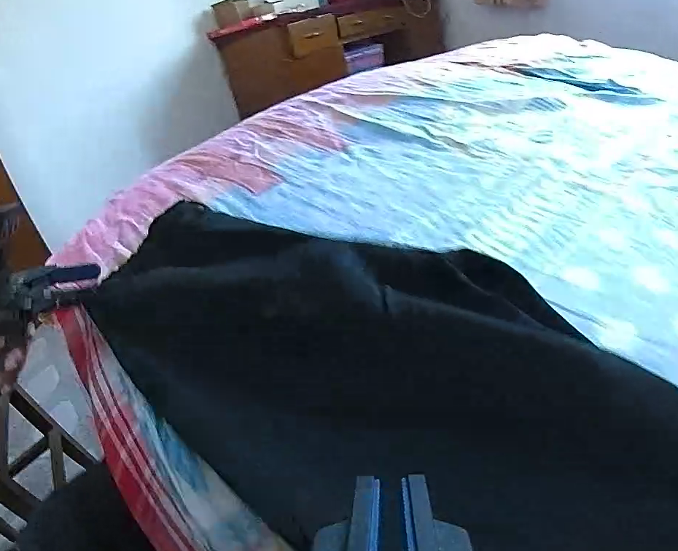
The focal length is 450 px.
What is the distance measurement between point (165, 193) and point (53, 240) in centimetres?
172.7

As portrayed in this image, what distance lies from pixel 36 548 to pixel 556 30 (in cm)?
264.1

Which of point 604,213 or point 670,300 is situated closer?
point 670,300

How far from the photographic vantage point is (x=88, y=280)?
0.457m

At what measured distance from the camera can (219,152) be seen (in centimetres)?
64.6

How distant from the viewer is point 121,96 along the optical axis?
6.282 feet

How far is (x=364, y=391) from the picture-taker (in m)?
0.240

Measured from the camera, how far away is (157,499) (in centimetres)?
24.9

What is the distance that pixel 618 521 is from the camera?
141 mm

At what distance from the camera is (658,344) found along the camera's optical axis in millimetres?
223

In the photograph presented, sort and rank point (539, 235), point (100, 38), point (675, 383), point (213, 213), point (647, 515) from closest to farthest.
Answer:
point (647, 515) → point (675, 383) → point (539, 235) → point (213, 213) → point (100, 38)

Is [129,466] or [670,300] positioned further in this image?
[129,466]

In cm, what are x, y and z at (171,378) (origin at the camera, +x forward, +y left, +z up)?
(27.9, 11.3, -6.4)

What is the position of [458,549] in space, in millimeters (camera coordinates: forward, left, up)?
(76, -24, -55)

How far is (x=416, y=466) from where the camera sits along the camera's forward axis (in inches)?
7.71

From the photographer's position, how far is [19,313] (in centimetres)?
32.7

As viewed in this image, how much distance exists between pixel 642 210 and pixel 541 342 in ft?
0.779

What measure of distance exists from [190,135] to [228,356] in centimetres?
224.1

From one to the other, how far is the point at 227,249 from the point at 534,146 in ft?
1.204

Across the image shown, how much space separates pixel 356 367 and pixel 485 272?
10.6cm

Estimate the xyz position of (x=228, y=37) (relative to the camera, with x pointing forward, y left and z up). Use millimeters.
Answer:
(2018, 575, 1241)

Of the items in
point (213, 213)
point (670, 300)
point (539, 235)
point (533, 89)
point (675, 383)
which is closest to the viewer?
point (675, 383)

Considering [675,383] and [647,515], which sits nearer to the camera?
[647,515]
